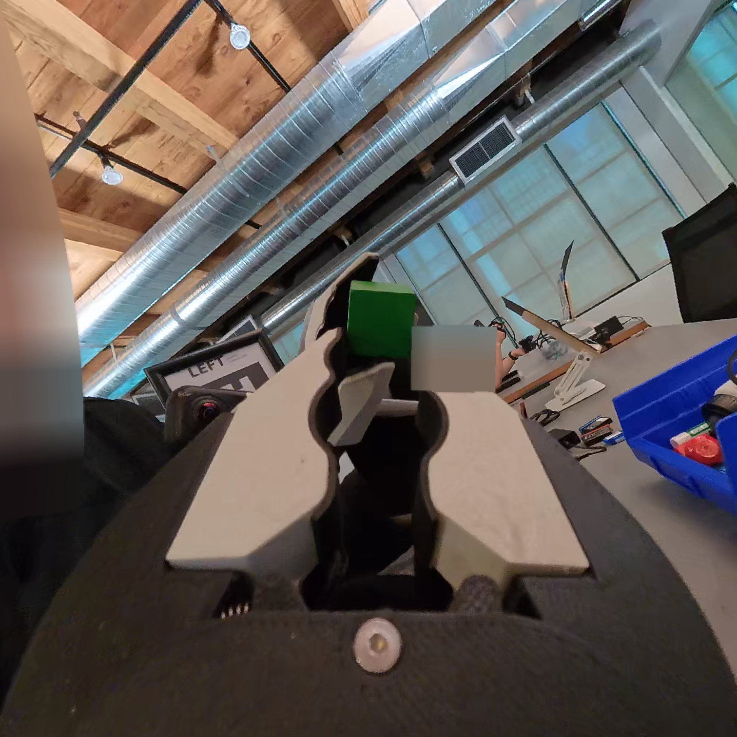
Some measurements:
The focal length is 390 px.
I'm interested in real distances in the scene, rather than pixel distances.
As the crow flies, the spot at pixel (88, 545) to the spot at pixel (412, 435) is 0.275 m.
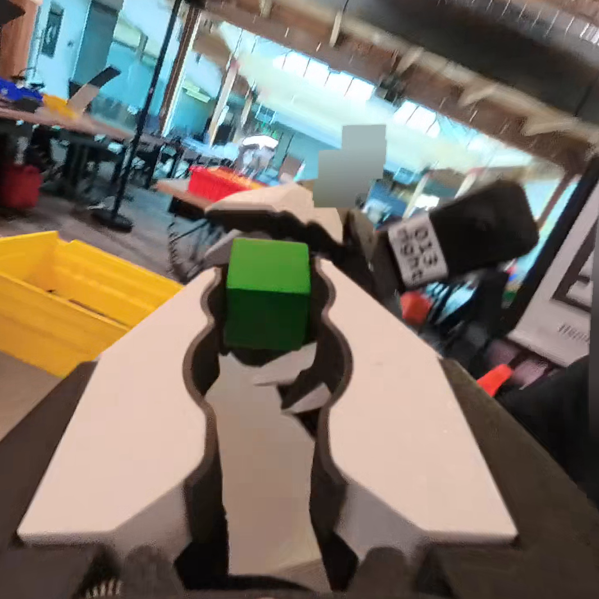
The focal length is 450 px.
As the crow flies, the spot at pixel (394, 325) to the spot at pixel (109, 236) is 3.850 m.
